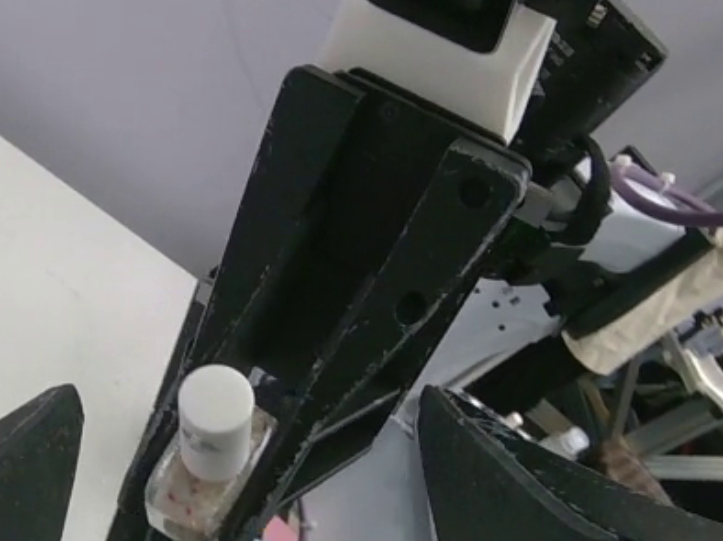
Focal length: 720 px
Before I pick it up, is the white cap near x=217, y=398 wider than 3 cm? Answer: No.
